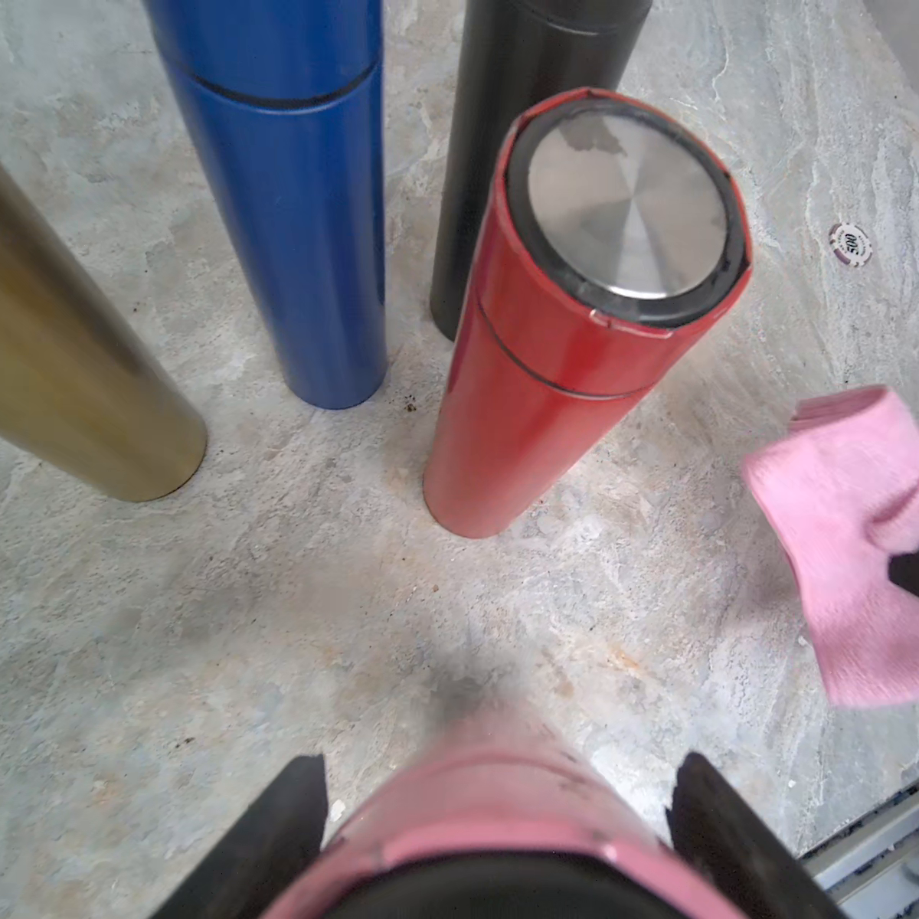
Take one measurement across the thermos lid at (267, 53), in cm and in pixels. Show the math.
True size ≈ 5.5 cm
Edge pixels: (163, 53), (379, 53)
Size in the image = 379 - 163 = 216 px
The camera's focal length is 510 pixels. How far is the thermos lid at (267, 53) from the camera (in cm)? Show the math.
Distance = focal length * true size / size in the image = 510 * 5.5 / 216 = 13.0 cm
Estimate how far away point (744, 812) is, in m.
0.078
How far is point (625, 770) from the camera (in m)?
0.298
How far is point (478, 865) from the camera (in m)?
0.064
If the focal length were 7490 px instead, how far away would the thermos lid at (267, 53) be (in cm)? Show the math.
Distance = focal length * true size / size in the image = 7490 * 5.5 / 216 = 190.7 cm
